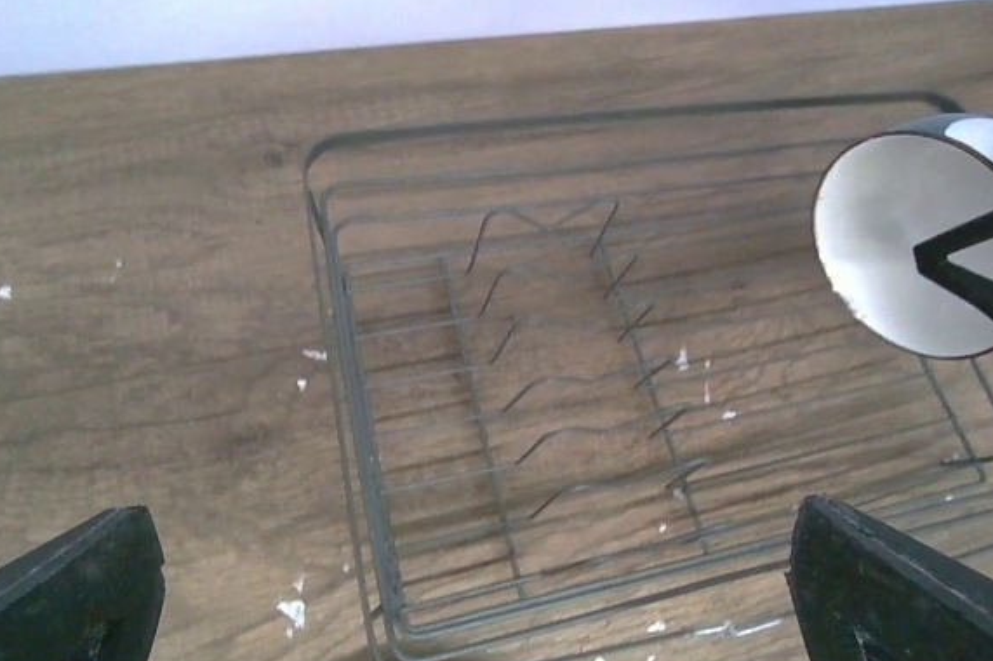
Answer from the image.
To bring the mug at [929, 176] and the gripper together by moving only the mug, which way should it go in the camera view: right or left?
Answer:
left
Would taping a card over the left half of the image leave the mug mostly uncovered?
Answer:
yes
